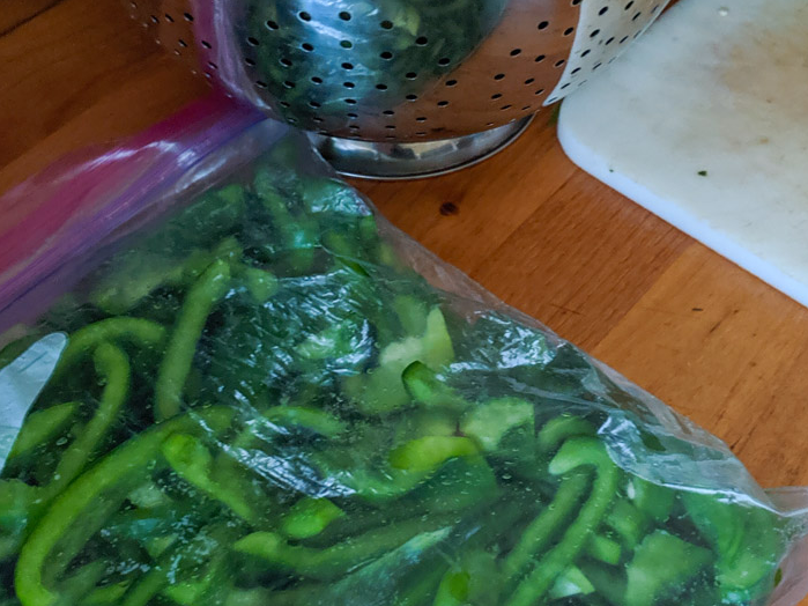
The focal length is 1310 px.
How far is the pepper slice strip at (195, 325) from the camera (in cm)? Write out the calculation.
Edges: (227, 240), (157, 419)
Physical span ≈ 7.5 cm
Apparent span = sqrt((227 - 157)^2 + (419 - 240)^2) = 192 px
Depth = focal length * physical span / apparent span = 1310 * 7.5 / 192 = 51.2 cm
